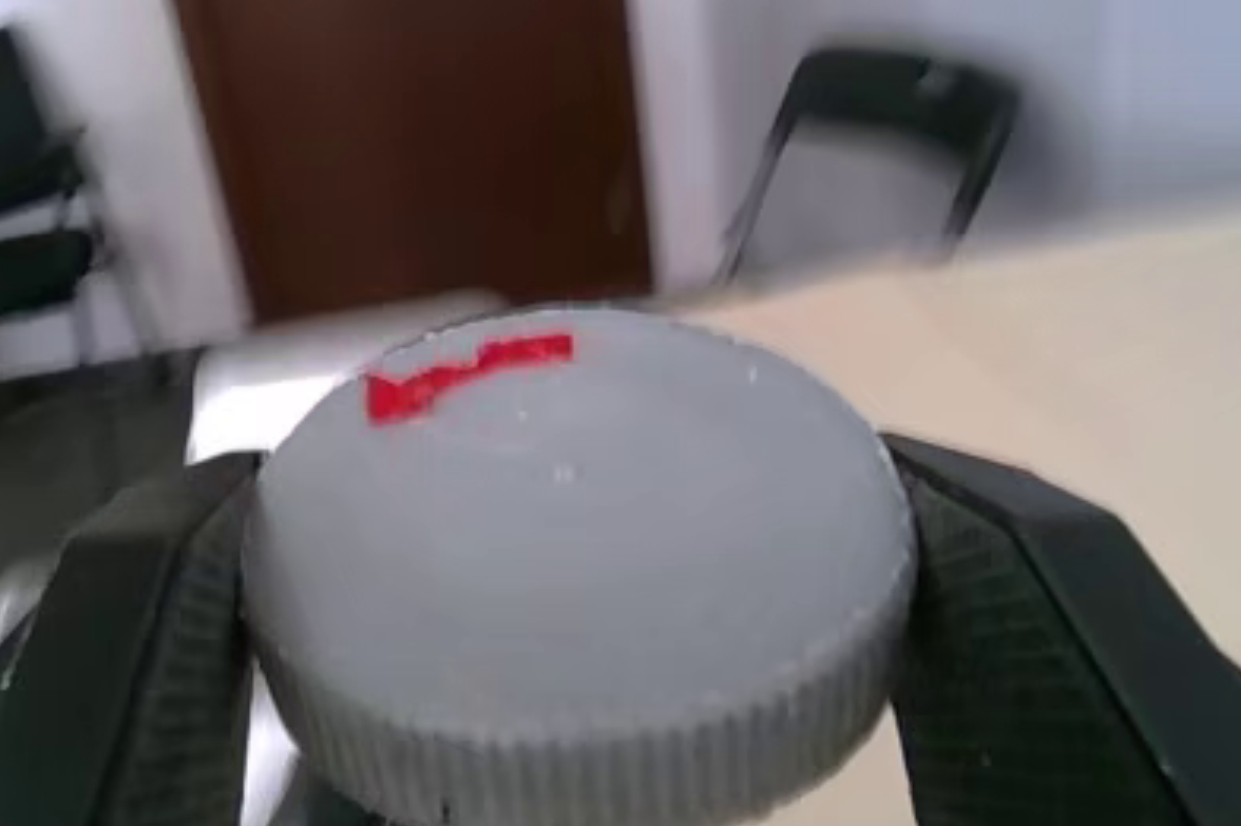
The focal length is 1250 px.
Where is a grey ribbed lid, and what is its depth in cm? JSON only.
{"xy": [580, 599], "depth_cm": 8.4}
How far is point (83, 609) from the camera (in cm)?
7.4
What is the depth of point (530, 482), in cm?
9.4
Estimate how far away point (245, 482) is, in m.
0.097
